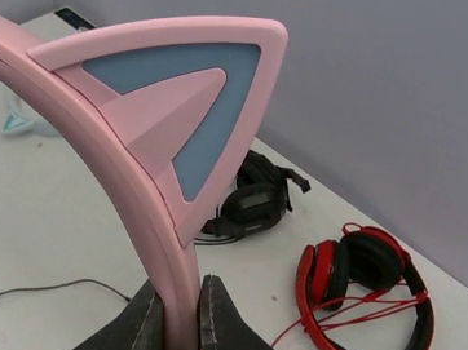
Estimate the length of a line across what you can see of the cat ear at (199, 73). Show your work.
True size ≈ 3.9 cm
Edge pixels: (119, 138), (266, 19)
Apparent size = √((266 - 119)² + (138 - 19)²) = 189 px
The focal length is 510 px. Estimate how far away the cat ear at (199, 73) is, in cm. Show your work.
Depth = focal length · true size / apparent size = 510 · 3.9 / 189 = 10.5 cm
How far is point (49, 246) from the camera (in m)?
0.674
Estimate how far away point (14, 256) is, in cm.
65.8
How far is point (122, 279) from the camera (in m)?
0.657
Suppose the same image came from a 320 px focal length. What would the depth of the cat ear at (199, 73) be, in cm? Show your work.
Depth = focal length · true size / apparent size = 320 · 3.9 / 189 = 6.6 cm
